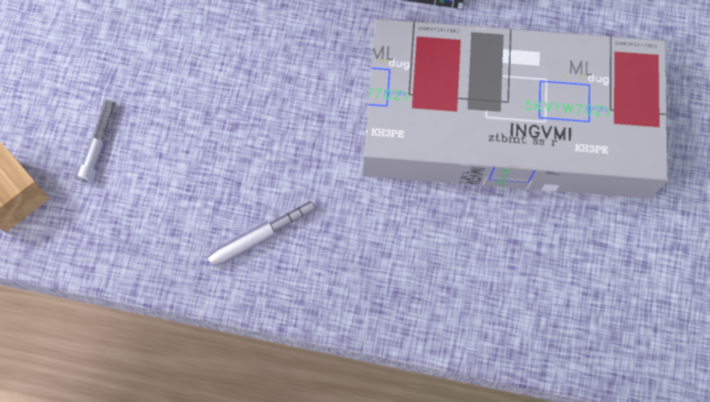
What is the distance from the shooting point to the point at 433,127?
0.609 metres

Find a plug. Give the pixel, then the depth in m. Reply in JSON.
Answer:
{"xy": [256, 235], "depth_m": 0.616}

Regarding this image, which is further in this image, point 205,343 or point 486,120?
point 205,343

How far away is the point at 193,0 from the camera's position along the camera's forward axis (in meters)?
0.675

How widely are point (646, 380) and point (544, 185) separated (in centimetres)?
13.0

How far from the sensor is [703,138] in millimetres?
649

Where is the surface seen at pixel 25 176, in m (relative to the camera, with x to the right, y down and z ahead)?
(-0.194, -0.015, 0.601)

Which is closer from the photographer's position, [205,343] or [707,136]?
[707,136]

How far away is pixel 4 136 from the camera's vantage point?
2.114 ft

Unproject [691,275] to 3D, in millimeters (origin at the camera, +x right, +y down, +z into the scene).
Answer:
(204, 45, 622)

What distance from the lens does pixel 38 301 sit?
1.349m

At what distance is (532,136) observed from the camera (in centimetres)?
60.8

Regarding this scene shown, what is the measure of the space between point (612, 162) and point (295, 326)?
211 millimetres

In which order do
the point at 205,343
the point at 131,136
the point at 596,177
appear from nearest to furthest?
1. the point at 596,177
2. the point at 131,136
3. the point at 205,343

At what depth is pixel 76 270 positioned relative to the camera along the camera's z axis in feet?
2.030

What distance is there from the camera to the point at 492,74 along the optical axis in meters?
0.620

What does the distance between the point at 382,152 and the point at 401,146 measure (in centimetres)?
1.2
